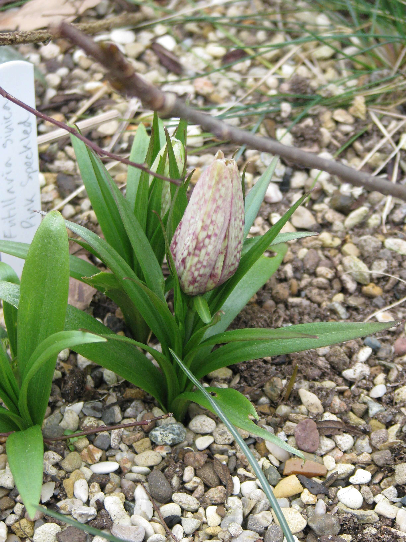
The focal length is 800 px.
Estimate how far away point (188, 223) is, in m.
0.218
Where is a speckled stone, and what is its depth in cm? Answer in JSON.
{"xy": [168, 434], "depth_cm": 25.9}
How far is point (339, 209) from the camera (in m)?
0.344
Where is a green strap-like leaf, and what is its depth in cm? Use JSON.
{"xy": [43, 303], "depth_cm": 23.2}
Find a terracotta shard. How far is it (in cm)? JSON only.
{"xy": [303, 468], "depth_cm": 25.7}
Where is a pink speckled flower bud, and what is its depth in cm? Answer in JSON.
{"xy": [210, 230], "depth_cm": 21.5}
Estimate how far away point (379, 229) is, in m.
0.337
